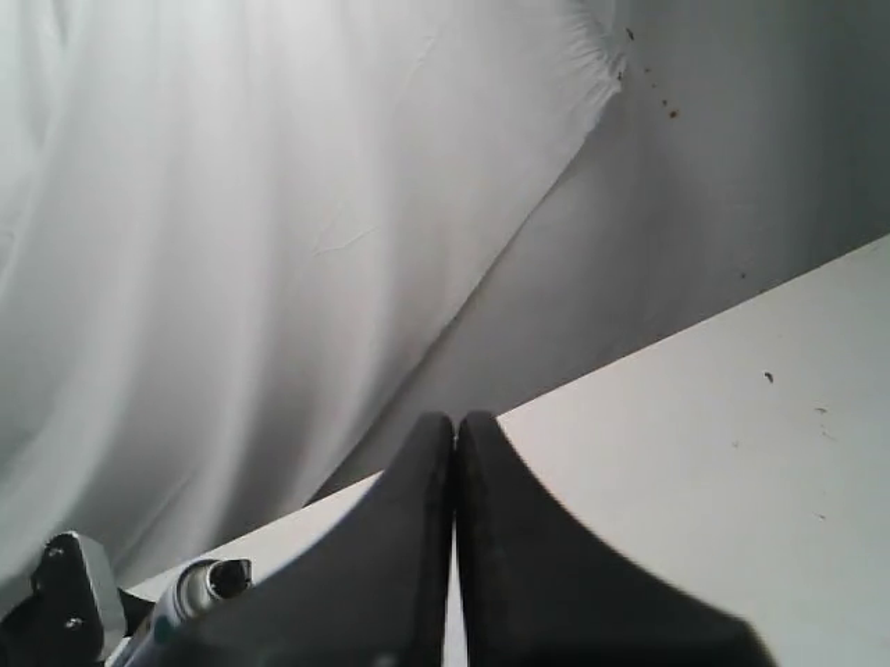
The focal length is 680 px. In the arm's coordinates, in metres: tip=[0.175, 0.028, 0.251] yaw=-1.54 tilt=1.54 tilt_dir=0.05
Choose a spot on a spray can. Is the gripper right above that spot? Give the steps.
Spray can: at (205, 584)
Going straight down, the gripper lands: below the image
Error right in the image ≈ -0.265 m
Error up in the image ≈ 0.243 m
Image right, in the arm's axes = (cos(yaw), sin(yaw)) = (cos(-1.54), sin(-1.54)) = (0.031, -1.000)
Image up, in the arm's axes = (-sin(yaw), cos(yaw)) = (1.000, 0.031)
Move = error right * image right + error up * image up = -0.265 * (0.031, -1.000) + 0.243 * (1.000, 0.031) = (0.235, 0.273) m
Goal = tip + move = (0.175, 0.028) + (0.235, 0.273) = (0.410, 0.301) m
Length of the move = sqrt(0.235^2 + 0.273^2) = 0.360 m
Lined up (within 0.02 m)? 0.360 >= 0.02, so no
